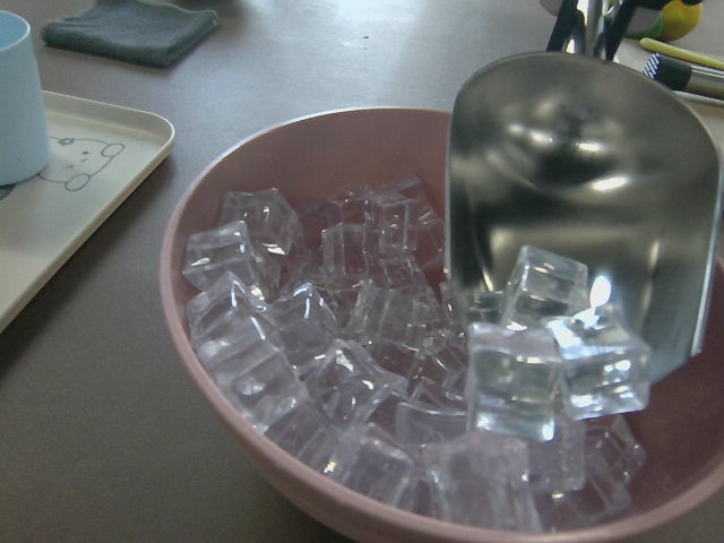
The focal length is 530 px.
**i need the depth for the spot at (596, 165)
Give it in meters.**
0.208 m.

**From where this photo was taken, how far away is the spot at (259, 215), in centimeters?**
20.9 cm.

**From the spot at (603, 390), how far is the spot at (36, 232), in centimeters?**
30.0 cm.

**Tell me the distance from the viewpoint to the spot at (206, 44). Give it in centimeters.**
51.7 cm.

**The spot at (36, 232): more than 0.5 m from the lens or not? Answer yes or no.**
No.

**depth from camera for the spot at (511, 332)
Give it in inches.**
6.4 in.

